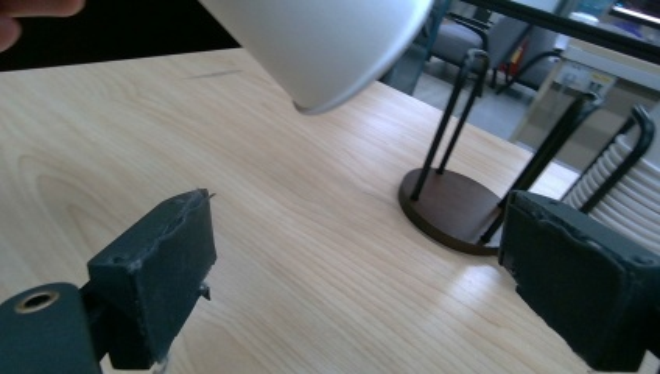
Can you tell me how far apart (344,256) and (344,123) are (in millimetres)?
210

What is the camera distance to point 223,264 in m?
0.21

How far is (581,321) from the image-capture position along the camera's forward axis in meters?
0.07

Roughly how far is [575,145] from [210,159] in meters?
1.52

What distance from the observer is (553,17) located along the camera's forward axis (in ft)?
2.99

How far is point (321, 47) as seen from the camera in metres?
0.12

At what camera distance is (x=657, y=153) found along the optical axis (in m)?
0.20

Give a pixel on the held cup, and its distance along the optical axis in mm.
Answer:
[327, 39], 114 mm

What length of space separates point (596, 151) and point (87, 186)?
5.333 feet

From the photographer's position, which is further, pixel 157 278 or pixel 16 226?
pixel 16 226

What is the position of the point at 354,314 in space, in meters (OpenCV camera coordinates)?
(0.015, 0.075, 0.200)

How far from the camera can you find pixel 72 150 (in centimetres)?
25.6

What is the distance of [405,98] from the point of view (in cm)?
53.3

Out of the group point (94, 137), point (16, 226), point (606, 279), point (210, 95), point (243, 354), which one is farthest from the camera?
point (210, 95)

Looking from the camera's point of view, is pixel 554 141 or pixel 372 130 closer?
pixel 554 141

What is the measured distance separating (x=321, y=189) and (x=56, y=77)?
29.3 centimetres

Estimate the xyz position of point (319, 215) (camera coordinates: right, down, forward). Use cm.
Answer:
(-0.7, 2.3, 26.3)

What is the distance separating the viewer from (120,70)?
380 millimetres
